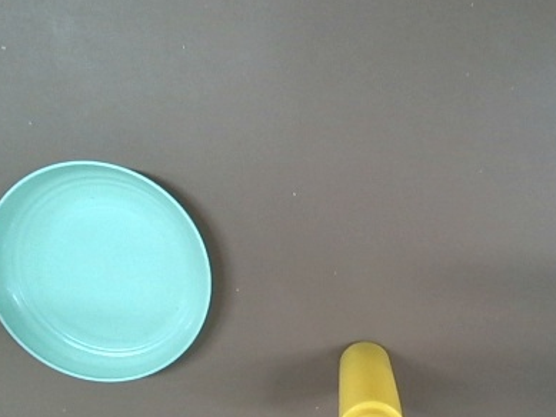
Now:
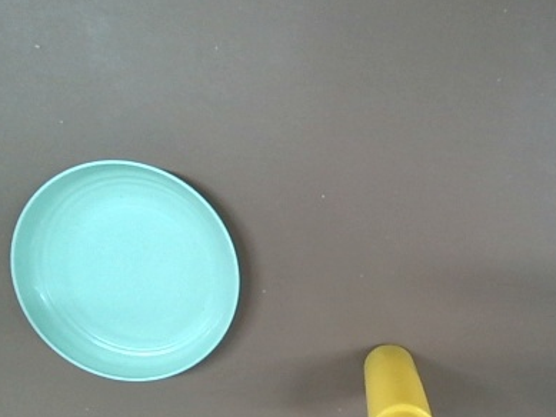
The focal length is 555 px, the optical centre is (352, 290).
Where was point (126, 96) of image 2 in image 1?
[94, 96]
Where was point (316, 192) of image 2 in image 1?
[287, 189]
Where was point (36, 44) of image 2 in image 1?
[2, 46]
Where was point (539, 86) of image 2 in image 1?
[508, 80]
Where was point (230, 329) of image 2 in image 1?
[204, 328]
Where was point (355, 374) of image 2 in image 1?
[331, 372]
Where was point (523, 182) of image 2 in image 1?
[495, 176]
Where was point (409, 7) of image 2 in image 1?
[376, 3]
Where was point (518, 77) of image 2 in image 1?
[487, 72]
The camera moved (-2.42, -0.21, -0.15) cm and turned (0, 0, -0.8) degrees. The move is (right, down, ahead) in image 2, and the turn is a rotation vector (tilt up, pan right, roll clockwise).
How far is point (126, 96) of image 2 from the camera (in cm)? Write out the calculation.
Same point in image 1: (94, 96)
Lens distortion: small
Corrected for the turn = (94, 96) rotated by (0, 0, 0.8) degrees = (97, 92)
Shift in x = 97 - 126 = -29 px
Pixels from centre = 97 - 352 = -255 px
Depth = (focal length × move right - pixels from centre × move ahead) / shift = (555 × (-2.42) - (-255) × (-0.15)) / (-29) = (-1343.1 - 38.25) / (-29) = -1381.35 / (-29) = 47.6 cm
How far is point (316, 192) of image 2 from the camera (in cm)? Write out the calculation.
Same point in image 1: (287, 189)
Lens distortion: small
Corrected for the turn = (287, 189) rotated by (0, 0, 0.8) degrees = (288, 188)
Shift in x = 288 - 316 = -28 px
Pixels from centre = 288 - 352 = -64 px
Depth = (focal length × move right - pixels from centre × move ahead) / shift = (555 × (-2.42) - (-64) × (-0.15)) / (-28) = (-1343.1 - 9.6) / (-28) = -1352.7 / (-28) = 48.3 cm
